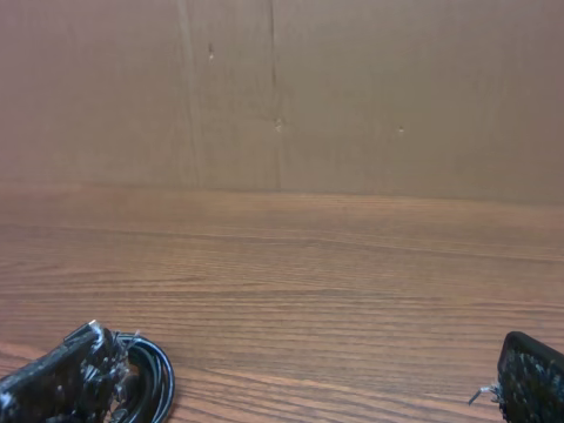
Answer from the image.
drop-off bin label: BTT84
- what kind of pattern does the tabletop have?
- It has a wood grain pattern with streaks running mostly side to side.
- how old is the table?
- Can't tell from the photo.
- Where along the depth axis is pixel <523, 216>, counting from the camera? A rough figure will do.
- ~52 cm
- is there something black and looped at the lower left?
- Yes, there's a black coil there, partly hidden by the gripper finger.
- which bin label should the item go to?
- It should go to the bin labelled BTT84.
